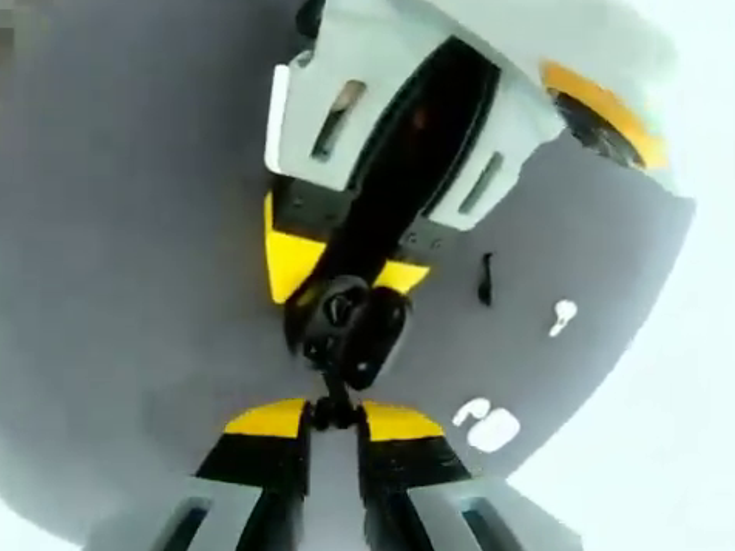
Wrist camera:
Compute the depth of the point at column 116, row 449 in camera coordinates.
164 mm or so.
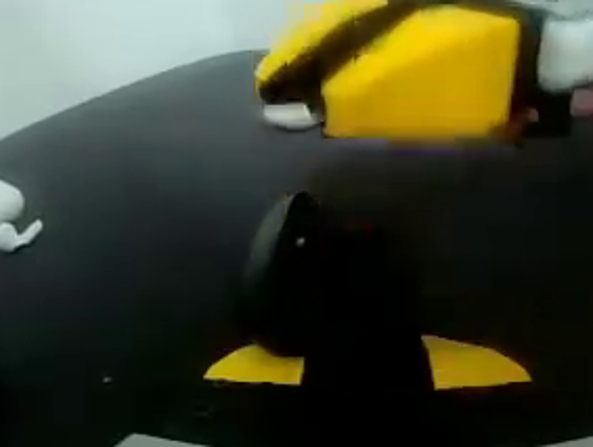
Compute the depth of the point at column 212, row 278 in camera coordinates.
177 mm or so.
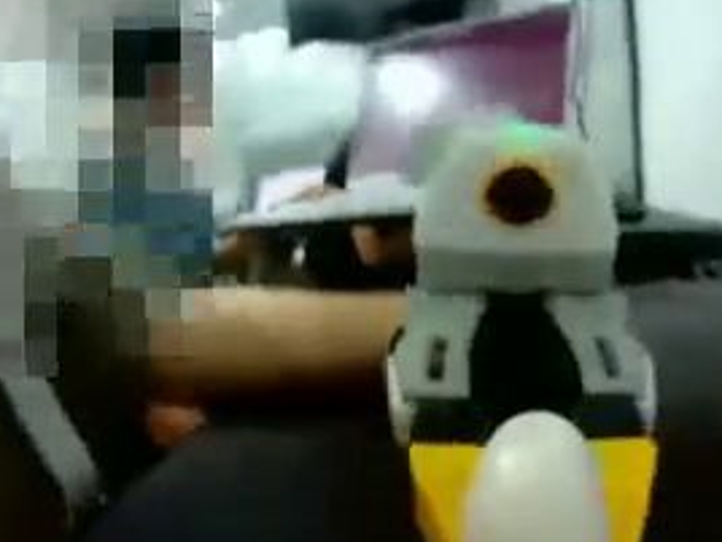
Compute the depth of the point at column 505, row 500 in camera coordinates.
85 mm or so.
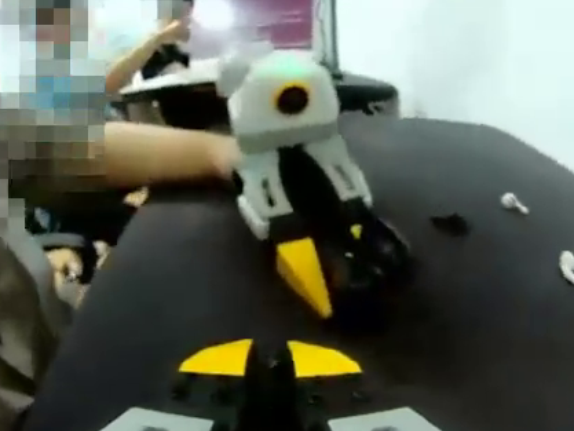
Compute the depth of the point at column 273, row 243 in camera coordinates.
173 mm or so.
